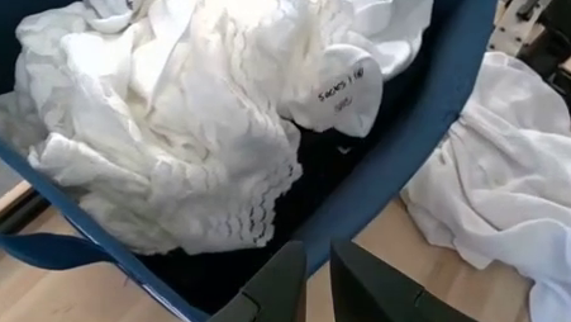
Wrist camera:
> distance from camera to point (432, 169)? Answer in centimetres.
49.5
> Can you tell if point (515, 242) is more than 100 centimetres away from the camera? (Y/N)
N
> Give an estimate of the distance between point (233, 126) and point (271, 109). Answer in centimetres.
3.2
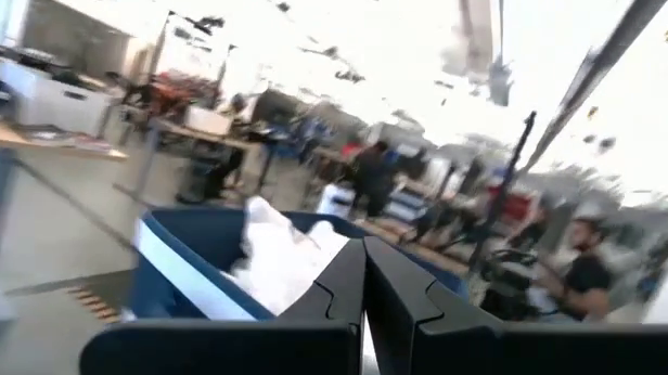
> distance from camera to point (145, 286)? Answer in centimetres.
31.6
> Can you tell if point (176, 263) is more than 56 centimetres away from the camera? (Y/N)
N
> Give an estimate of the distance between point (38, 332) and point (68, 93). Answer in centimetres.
102.1
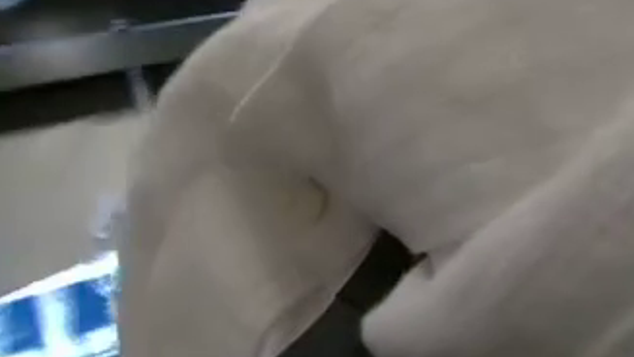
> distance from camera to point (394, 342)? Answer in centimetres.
6.5
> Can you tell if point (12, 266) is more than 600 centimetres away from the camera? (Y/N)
N
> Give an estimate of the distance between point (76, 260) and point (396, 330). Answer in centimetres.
319.8
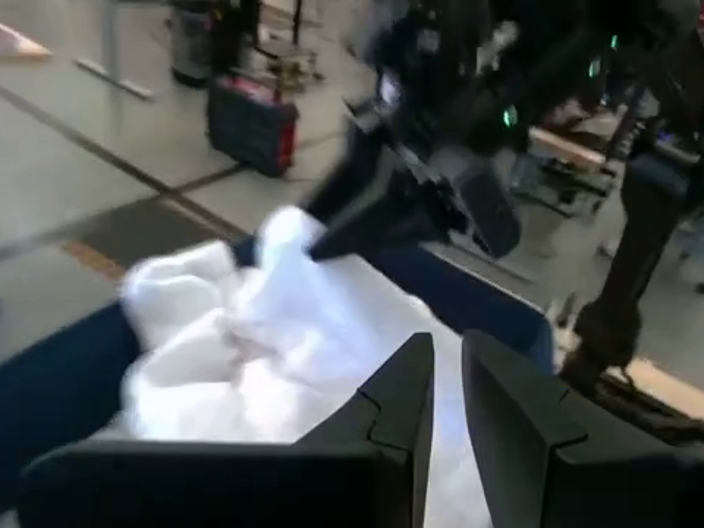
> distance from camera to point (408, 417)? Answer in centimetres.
6.5
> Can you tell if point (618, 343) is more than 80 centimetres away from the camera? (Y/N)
N
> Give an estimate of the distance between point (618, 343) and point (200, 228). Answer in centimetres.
193.7
